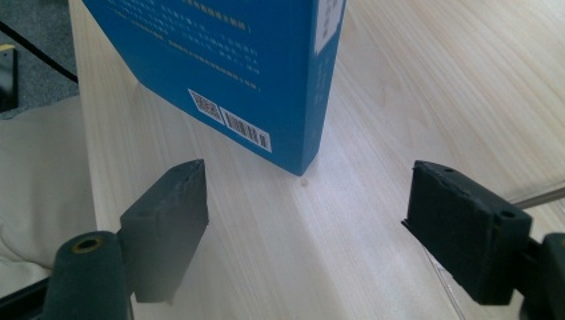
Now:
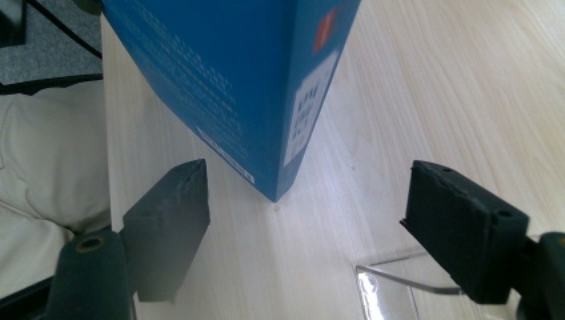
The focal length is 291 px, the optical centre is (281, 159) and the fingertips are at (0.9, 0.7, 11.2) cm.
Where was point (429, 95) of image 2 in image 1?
[454, 30]
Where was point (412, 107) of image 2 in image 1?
[438, 45]
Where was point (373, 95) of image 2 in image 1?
[390, 41]
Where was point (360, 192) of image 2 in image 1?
[402, 146]
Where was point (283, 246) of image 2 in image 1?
[321, 226]
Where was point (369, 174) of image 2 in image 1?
[408, 123]
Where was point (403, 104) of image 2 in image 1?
[426, 44]
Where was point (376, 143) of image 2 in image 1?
[407, 89]
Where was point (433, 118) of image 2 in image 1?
[466, 52]
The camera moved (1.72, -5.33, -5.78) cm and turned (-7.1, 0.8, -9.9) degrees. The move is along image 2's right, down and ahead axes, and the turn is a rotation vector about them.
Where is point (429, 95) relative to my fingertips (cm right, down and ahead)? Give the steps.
Same point in image 1: (454, 30)
Lens distortion: small
Without the rotation = (454, 30) rotated by (7.1, -0.8, 9.9) degrees = (482, 20)
Shift in y = 20 − 95 = -75 px
Pixels from centre = 20 − 159 = -139 px
Depth = (focal length × move down − pixels from centre × move ahead) ÷ shift = (291 × (-5.33) − (-139) × (-5.78)) ÷ (-75) = (-1551.03 − 803.42) ÷ (-75) = -2354.45 ÷ (-75) = 31.4 cm
Right of the camera = (x − centre x) × depth ÷ focal length = (429 − 281) × 31.4 ÷ 291 = 16.0 cm
Down from the camera = (y − centre y) × depth ÷ focal length = (95 − 159) × 31.4 ÷ 291 = -6.9 cm
From the fingertips = (right, down, depth) − fingertips = (16.0, -6.9, 31.4) − (0.9, 0.7, 11.2) = (15.1, -7.6, 20.2) cm
Is that point where the fingertips would close? no
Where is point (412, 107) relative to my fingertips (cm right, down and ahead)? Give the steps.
Same point in image 1: (438, 45)
Lens distortion: small
Without the rotation = (438, 45) rotated by (7.1, -0.8, 9.9) degrees = (462, 33)
Shift in y = 33 − 107 = -74 px
Pixels from centre = 33 − 159 = -126 px
Depth = (focal length × move down − pixels from centre × move ahead) ÷ shift = (291 × (-5.33) − (-126) × (-5.78)) ÷ (-74) = (-1551.03 − 728.28) ÷ (-74) = -2279.31 ÷ (-74) = 30.8 cm
Right of the camera = (x − centre x) × depth ÷ focal length = (412 − 281) × 30.8 ÷ 291 = 13.9 cm
Down from the camera = (y − centre y) × depth ÷ focal length = (107 − 159) × 30.8 ÷ 291 = -5.5 cm
From the fingertips = (right, down, depth) − fingertips = (13.9, -5.5, 30.8) − (0.9, 0.7, 11.2) = (13.0, -6.2, 19.6) cm
Is that point where the fingertips would close? no
